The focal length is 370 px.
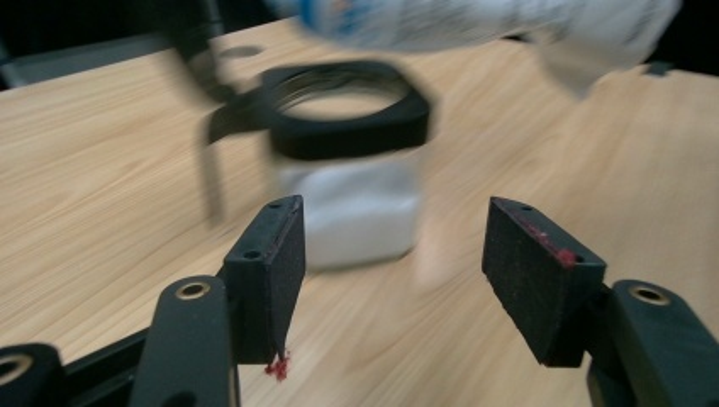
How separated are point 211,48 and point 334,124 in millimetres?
55

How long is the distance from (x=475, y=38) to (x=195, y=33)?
0.10 metres

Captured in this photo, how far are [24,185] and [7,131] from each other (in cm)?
10.1

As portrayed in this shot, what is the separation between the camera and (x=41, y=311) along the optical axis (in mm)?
171

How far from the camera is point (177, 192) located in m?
0.24

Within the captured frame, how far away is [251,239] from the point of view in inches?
3.07

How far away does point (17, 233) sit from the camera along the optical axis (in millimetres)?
212

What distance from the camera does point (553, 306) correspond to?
7.1cm

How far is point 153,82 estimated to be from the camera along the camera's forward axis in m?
0.39

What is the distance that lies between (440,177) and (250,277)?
0.654 ft

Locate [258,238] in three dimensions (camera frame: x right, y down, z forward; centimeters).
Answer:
(-2.2, 0.7, 7.8)

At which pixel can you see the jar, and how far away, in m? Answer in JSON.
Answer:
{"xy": [348, 204], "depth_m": 0.168}

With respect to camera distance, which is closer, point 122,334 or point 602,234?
point 122,334

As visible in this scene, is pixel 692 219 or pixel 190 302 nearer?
pixel 190 302

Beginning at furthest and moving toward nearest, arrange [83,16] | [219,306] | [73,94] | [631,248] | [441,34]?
[83,16] → [73,94] → [631,248] → [441,34] → [219,306]

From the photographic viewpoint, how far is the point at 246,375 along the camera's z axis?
146 mm

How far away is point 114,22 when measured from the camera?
136.3cm

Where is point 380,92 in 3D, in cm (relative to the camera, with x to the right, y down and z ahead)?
(1.0, -5.4, 17.8)
